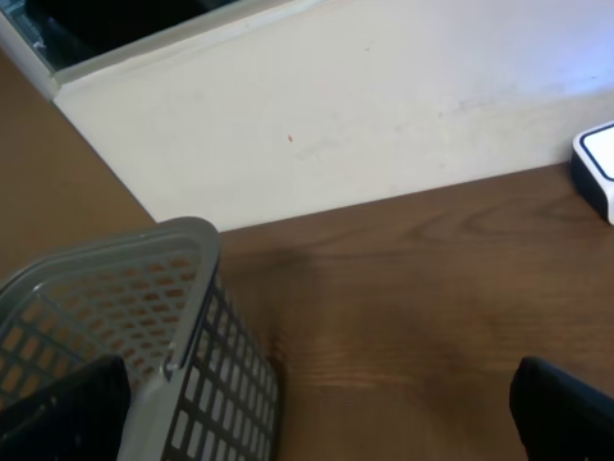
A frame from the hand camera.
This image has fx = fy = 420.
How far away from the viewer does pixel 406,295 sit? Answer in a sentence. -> That's 59.9 cm.
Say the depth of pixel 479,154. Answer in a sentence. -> It's about 67.4 cm away.
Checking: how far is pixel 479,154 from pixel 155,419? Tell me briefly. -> About 60.3 cm apart.
